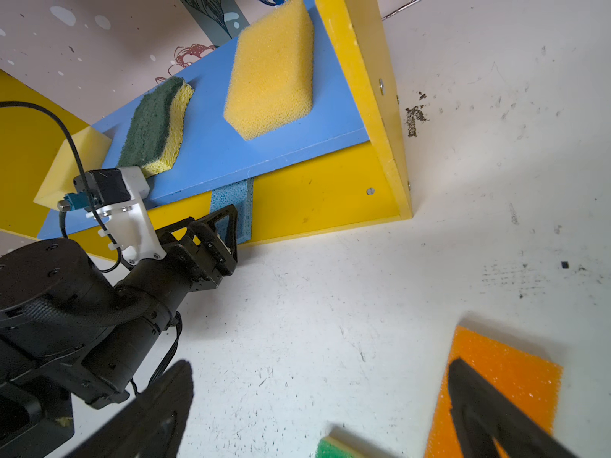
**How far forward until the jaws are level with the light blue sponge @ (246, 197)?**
29.7 cm.

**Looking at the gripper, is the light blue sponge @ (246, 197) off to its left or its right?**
The answer is left.

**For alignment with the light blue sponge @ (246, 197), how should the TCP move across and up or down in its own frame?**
It's 11.2 cm to the left and 4.7 cm down.

